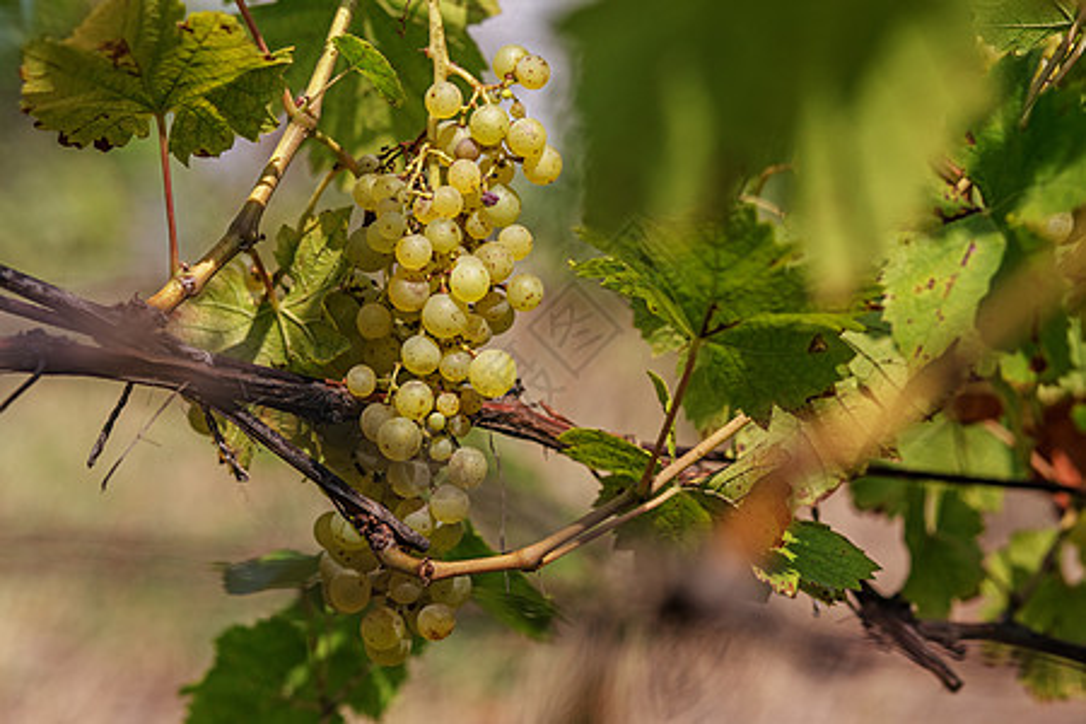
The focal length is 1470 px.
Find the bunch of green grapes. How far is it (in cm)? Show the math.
Position in the image: (433, 336)
Opposite edges: (375, 660), (505, 47)
Span in pixels = √((505 − 375)² + (660 − 47)²) = 627 px
True span ≈ 19.5 cm
Depth = focal length × true span ÷ span in pixels = 1470 × 19.5 ÷ 627 = 45.7 cm
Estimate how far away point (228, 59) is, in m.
0.431
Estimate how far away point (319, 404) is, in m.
0.445
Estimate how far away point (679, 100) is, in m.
0.286
